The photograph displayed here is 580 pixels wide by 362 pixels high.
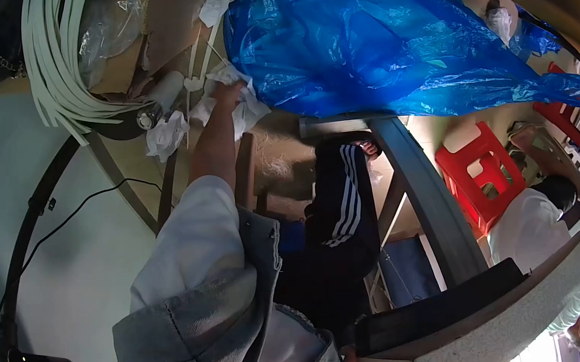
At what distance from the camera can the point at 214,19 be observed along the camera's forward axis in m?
0.458

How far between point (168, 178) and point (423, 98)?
84.8 cm

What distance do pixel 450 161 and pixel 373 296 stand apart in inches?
30.01

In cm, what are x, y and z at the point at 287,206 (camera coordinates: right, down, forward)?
(-1.3, 11.8, 107.3)

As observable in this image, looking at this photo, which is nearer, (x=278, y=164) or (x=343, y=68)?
(x=343, y=68)

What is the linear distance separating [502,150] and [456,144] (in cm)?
26.1

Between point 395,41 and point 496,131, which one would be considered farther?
point 496,131

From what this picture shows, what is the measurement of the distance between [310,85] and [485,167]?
1140 mm

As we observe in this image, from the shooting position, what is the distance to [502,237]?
2.068ft

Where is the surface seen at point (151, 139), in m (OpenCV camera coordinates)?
(-0.466, -0.139, 0.673)

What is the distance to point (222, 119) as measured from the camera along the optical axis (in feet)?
1.490

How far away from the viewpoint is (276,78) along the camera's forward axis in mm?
574

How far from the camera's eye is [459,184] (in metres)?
0.866

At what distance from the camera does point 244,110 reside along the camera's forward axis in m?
0.724

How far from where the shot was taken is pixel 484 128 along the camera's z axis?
0.814 m

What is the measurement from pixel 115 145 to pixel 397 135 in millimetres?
1088

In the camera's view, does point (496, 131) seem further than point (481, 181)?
No

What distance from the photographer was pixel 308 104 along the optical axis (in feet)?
2.042

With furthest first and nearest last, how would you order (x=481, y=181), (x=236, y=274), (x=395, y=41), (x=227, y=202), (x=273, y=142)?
(x=481, y=181) > (x=273, y=142) > (x=395, y=41) > (x=227, y=202) > (x=236, y=274)

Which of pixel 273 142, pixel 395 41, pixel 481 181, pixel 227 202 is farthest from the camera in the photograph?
pixel 481 181

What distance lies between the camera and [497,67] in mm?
341

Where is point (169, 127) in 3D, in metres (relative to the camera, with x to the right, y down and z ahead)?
(-0.403, -0.177, 0.691)

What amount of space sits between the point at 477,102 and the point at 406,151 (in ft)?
0.924
